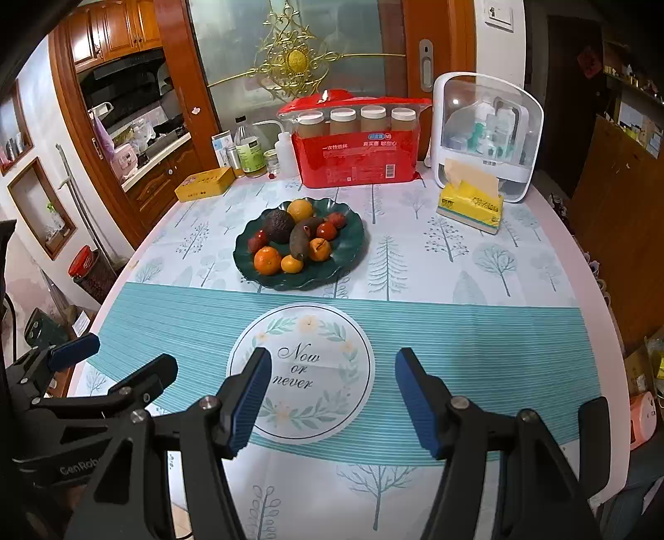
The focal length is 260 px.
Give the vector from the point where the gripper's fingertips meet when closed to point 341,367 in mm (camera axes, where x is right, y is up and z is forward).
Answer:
(10, -69, 185)

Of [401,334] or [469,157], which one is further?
[469,157]

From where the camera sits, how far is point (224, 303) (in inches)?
15.83

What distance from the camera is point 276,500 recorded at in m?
0.211

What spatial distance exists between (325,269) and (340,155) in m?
0.281

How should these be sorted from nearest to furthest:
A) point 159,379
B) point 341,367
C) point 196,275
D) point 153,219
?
point 159,379 < point 341,367 < point 196,275 < point 153,219

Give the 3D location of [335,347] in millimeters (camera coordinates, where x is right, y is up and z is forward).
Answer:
(3, -82, 334)

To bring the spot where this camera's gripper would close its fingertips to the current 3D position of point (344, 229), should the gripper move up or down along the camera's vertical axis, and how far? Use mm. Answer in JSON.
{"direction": "up", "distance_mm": 143}

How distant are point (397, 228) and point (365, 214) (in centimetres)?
7.6

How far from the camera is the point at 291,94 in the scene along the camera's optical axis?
579 millimetres

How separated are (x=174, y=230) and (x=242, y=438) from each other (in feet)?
2.206

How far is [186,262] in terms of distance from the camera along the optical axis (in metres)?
0.484

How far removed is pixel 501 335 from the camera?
306mm

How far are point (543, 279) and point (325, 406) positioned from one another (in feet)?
1.428

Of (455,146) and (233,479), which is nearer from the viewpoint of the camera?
(233,479)

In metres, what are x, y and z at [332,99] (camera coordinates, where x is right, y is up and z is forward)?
(-0.002, 0.394, 0.433)

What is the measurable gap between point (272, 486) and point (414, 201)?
0.577 metres

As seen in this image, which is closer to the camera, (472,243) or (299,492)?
(299,492)

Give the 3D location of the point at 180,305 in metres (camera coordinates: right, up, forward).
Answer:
(-0.283, -0.037, 0.410)

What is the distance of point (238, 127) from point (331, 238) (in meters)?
0.465

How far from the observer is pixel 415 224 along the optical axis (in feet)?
1.548

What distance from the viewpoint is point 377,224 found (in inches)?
19.04

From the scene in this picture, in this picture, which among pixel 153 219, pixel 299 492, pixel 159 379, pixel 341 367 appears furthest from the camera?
pixel 153 219

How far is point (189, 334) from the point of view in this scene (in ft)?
1.211

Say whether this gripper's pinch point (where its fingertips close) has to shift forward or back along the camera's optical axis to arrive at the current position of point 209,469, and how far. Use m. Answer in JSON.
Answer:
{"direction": "back", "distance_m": 0.078}

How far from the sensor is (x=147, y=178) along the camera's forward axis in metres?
1.164

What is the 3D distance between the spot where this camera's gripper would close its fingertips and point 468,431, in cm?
7.9
